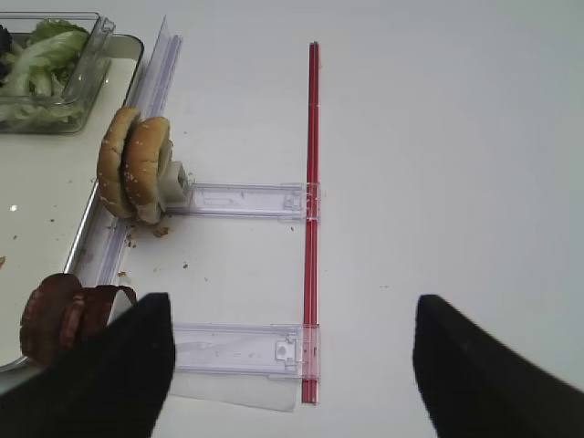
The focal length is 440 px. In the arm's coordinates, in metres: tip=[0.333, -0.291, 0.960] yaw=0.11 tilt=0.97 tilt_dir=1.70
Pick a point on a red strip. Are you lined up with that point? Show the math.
Red strip: at (311, 274)
Going straight down, the gripper lands at: (300, 437)
Error right in the picture: about 0.010 m
Error up in the picture: about 0.118 m
Picture right, in the arm's axes = (cos(yaw), sin(yaw)) = (cos(0.11), sin(0.11)) = (0.994, 0.110)
Picture up, in the arm's axes = (-sin(yaw), cos(yaw)) = (-0.110, 0.994)
Move = error right * picture right + error up * picture up = 0.010 * (0.994, 0.110) + 0.118 * (-0.110, 0.994) = (-0.003, 0.118) m
Goal = tip + move = (0.333, -0.291) + (-0.003, 0.118) = (0.330, -0.173) m
Length of the move = sqrt((-0.003)^2 + 0.118^2) = 0.118 m
Lined up (within 0.02 m)? 0.118 >= 0.02, so no
